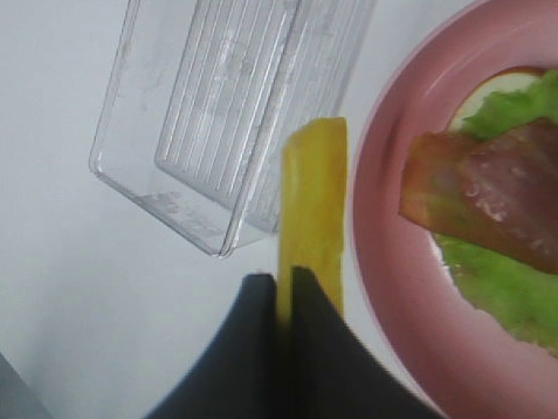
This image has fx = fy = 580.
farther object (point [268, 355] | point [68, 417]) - Point [68, 417]
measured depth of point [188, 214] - 360 millimetres
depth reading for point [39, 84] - 509 millimetres
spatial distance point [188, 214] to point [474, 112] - 180 millimetres
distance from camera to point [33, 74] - 515 millimetres
